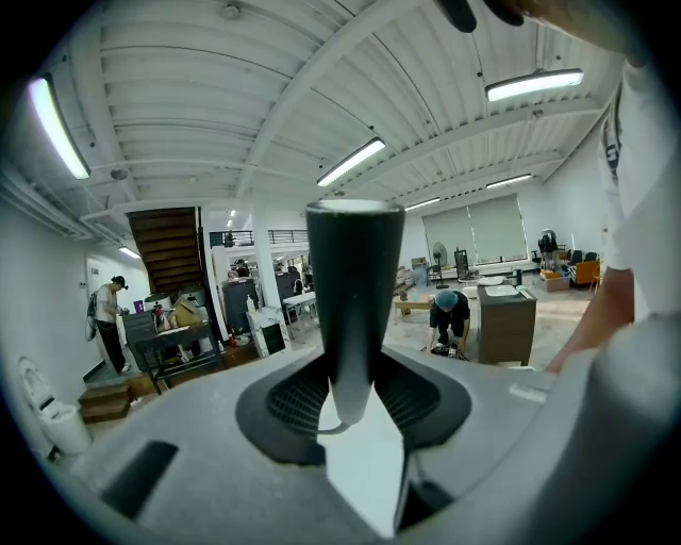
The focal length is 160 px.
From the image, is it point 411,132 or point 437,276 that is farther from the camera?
point 437,276

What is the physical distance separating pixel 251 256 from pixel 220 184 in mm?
6259

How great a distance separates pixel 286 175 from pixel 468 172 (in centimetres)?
391.9

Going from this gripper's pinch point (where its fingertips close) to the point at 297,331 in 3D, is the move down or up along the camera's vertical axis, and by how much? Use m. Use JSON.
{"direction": "down", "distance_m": 1.171}

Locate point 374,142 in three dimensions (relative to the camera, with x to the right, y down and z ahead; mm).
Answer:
(337, -1446, 1522)

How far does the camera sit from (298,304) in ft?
9.72

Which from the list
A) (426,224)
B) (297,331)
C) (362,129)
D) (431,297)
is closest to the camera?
(362,129)

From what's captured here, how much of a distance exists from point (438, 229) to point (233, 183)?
601.8 cm

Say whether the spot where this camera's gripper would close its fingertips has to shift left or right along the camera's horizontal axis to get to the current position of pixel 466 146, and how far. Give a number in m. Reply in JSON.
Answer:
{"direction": "right", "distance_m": 2.079}

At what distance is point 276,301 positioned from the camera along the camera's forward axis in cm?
266.2

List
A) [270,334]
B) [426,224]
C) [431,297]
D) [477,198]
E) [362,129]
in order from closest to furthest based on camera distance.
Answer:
[362,129], [270,334], [431,297], [477,198], [426,224]

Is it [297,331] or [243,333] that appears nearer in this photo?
[243,333]

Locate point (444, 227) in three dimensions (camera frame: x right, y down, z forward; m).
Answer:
(3.516, -1.500, 5.034)

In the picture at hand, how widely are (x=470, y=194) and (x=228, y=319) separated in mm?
7261

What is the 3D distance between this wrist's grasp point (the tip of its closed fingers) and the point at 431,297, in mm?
2814

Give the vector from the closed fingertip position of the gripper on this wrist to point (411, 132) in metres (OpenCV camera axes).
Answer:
(0.920, -1.959, 1.619)

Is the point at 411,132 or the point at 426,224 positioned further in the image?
the point at 426,224

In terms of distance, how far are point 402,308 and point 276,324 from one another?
6.944ft

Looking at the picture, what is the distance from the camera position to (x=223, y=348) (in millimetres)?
2039

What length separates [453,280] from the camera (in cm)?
508.9

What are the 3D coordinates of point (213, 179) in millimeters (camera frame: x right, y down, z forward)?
(-2024, -1403, 1886)

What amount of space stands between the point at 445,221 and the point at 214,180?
6346 mm

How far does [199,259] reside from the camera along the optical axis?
2970mm

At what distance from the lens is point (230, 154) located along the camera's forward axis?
156.5 centimetres

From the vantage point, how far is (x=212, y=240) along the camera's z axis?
6.47m

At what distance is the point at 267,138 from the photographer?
1.35 m

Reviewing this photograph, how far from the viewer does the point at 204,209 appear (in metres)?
2.33
